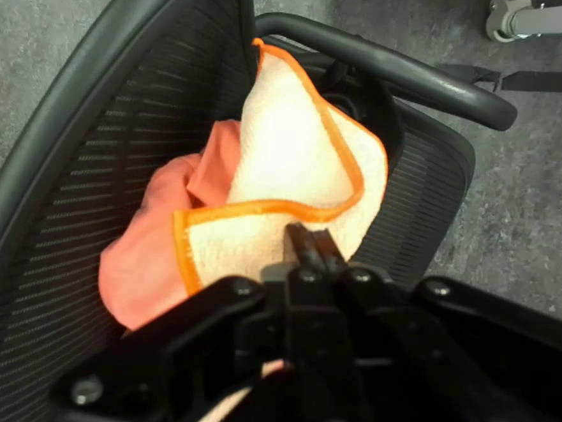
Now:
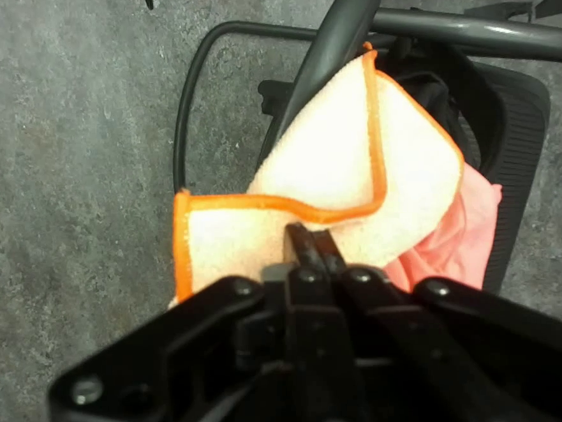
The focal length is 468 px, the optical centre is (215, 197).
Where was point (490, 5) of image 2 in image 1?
[461, 65]
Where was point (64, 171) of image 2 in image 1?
[7, 116]
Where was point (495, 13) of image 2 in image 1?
[464, 74]
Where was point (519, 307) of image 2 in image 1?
on the gripper
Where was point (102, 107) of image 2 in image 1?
[60, 63]
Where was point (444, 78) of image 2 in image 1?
[365, 110]
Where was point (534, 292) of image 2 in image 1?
hidden
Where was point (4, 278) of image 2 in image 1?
out of view
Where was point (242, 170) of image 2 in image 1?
hidden
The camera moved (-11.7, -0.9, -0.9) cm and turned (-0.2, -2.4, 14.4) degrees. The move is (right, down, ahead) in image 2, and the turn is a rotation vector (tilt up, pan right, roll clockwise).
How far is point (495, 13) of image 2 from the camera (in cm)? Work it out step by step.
Match in image 1: (464, 74)
Lens distortion: small
With the camera's turn undone = (464, 74) rotated by (0.2, 2.4, -14.4) degrees = (450, 8)
Disparity in x = 450 - 495 = -45 px
Pixels from centre = 450 - 215 = 235 px
Depth = (focal length × move right - pixels from centre × move ahead) / disparity = (468 × (-11.7) - 235 × (-0.9)) / (-45) = (-5475.6 - (-211.5)) / (-45) = -5264.1 / (-45) = 117.0 cm
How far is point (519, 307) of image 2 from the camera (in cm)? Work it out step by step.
Match in image 1: it moves with the camera, so can't triangulate
Estimated depth ≈ 11.2 cm
